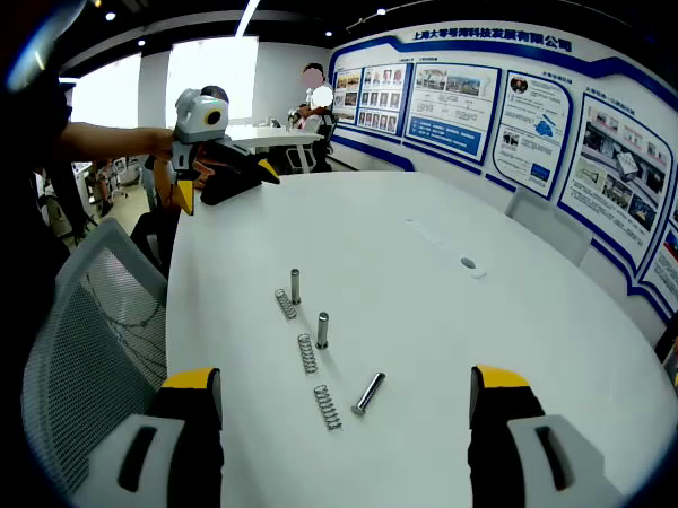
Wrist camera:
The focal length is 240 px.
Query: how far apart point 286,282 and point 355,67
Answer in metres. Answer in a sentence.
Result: The segment joining point 286,282 and point 355,67 has a length of 4.215m.
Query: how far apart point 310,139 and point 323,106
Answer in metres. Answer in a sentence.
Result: The segment joining point 310,139 and point 323,106 has a length of 0.633m.
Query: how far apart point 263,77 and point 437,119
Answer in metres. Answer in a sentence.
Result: The segment joining point 263,77 and point 437,119 has a length of 3.234m.
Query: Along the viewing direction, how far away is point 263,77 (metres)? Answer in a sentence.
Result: Point 263,77 has a depth from the camera of 3.332m.
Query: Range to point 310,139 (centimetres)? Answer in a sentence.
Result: The camera sees point 310,139 at a depth of 215.3cm.
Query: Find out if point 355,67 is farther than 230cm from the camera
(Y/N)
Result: Y
